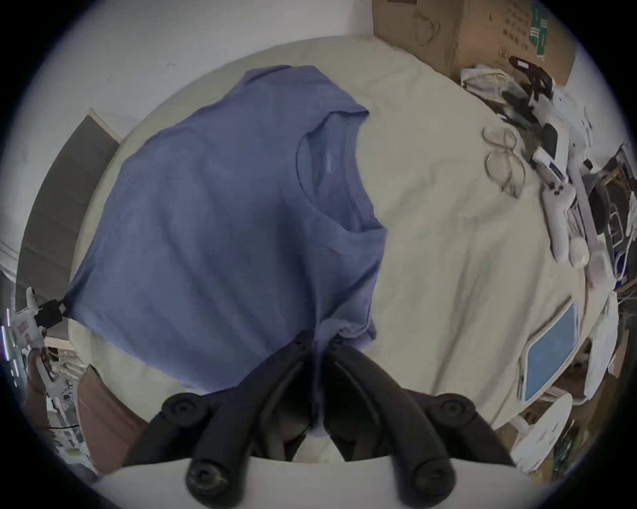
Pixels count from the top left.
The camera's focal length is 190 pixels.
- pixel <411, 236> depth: 15 cm
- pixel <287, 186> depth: 17 cm
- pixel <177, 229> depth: 17 cm
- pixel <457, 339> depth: 11 cm
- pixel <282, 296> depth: 14 cm
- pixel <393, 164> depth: 17 cm
